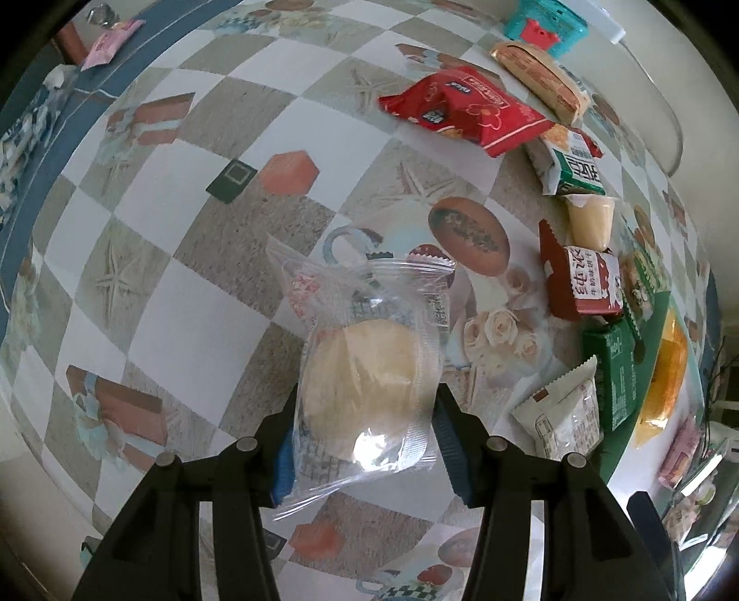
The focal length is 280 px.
Operator: Depth to the point at (585, 250), please.
1. 25.1 centimeters
2. 13.0 centimeters
Robot: 2. 13.0 centimeters
Operator: What's the camera's distance to the point at (364, 560)?
1. 6.3 centimeters
2. 47.7 centimeters
3. 24.3 centimeters
4. 12.4 centimeters
Robot: 4. 12.4 centimeters
Operator: Am I right that the point at (579, 343) is closer to the camera than the point at (469, 104), or not?
1. Yes
2. No
Robot: 2. No
Operator: What's the spatial distance between the point at (579, 343) and the point at (448, 554)?
1. 7.7 centimeters
2. 16.5 centimeters
Robot: 2. 16.5 centimeters
